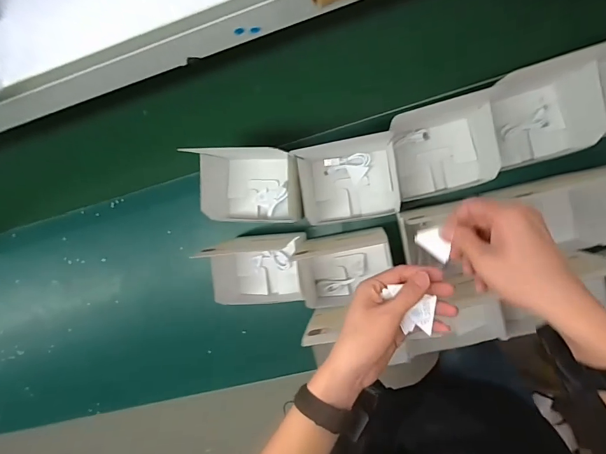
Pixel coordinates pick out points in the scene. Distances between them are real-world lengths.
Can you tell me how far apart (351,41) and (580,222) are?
0.574 meters

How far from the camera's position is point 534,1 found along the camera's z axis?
0.673 m

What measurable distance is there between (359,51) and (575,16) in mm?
393

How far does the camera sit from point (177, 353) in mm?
982

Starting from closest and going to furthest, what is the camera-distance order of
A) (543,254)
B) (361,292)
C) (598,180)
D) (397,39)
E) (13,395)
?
(543,254)
(361,292)
(598,180)
(397,39)
(13,395)

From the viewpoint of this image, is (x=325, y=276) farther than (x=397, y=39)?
No

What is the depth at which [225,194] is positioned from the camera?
2.312 ft

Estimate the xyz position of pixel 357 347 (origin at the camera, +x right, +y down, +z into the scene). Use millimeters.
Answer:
(56, 123, 373)

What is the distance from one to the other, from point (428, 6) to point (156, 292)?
85.6 cm

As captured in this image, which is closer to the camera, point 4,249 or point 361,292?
point 361,292

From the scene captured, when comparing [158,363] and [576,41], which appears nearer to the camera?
[576,41]

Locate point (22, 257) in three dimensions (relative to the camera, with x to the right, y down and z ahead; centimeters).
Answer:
(-61.5, 6.7, 83.8)

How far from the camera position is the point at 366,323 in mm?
377

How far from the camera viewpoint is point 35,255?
33.02 inches

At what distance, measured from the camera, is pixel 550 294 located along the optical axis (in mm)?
315

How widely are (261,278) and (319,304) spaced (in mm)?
122

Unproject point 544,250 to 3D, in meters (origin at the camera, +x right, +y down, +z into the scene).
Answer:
(0.213, 0.021, 0.320)

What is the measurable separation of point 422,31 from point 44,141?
52.32 inches

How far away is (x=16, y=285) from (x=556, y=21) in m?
1.192

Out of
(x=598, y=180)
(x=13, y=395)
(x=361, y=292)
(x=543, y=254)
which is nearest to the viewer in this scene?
(x=543, y=254)

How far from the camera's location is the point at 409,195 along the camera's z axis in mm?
653

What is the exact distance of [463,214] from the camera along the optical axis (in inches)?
14.96

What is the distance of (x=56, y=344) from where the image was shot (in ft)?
2.762
